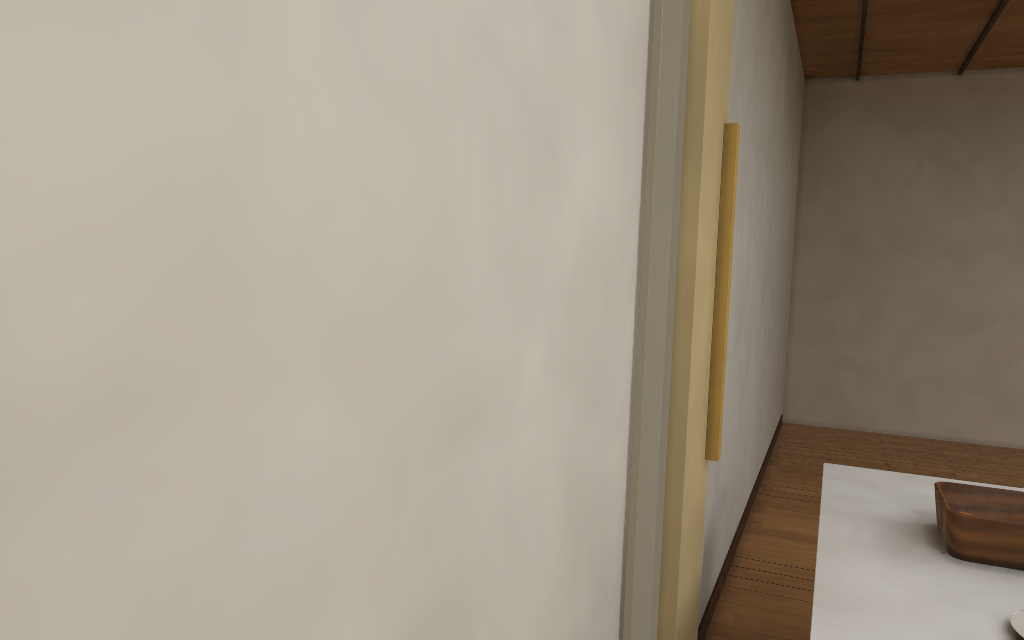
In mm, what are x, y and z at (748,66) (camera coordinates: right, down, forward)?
(996, -1067, 3194)

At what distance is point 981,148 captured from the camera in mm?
6489

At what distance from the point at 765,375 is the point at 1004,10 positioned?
2862 mm

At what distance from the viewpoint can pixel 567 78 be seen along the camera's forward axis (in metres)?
1.17

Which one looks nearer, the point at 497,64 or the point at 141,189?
the point at 141,189

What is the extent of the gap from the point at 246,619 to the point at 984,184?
7411 mm

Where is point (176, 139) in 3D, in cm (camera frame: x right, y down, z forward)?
(-22.0, -11.8, 49.8)

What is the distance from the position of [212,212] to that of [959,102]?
7.47 meters

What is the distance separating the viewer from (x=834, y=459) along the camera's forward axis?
5935 millimetres

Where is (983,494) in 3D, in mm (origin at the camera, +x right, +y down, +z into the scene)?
(1398, 517, 2249)

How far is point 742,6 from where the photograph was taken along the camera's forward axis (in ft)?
9.54

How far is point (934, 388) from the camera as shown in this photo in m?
6.74

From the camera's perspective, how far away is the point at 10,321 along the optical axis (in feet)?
1.33

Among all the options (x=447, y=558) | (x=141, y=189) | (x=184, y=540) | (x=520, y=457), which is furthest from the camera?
(x=520, y=457)

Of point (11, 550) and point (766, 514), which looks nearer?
point (11, 550)

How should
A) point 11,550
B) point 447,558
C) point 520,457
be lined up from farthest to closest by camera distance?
point 520,457 > point 447,558 > point 11,550

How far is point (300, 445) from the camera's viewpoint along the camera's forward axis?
63.6 centimetres

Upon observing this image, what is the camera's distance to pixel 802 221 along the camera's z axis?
7087mm

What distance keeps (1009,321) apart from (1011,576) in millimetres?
5497

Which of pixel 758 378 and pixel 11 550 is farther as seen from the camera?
pixel 758 378

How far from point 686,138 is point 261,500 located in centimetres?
160.0

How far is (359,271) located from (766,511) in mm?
4440

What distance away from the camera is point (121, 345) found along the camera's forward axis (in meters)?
0.47
